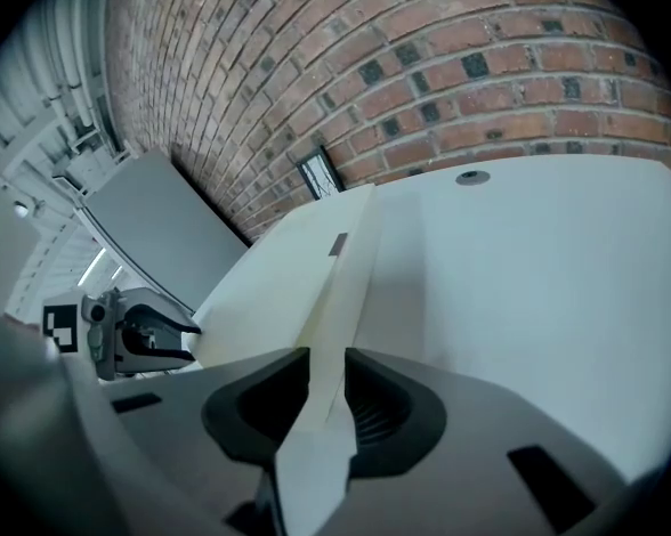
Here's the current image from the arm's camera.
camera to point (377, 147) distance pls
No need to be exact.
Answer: Around 34 cm.
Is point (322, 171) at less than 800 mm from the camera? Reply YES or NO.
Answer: YES.
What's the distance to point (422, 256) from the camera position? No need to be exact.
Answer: Around 19 cm.
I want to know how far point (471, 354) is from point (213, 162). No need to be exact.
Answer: Around 98 cm.
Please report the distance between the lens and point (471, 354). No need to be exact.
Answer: Around 10 cm.
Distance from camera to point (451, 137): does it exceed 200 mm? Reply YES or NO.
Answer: YES.
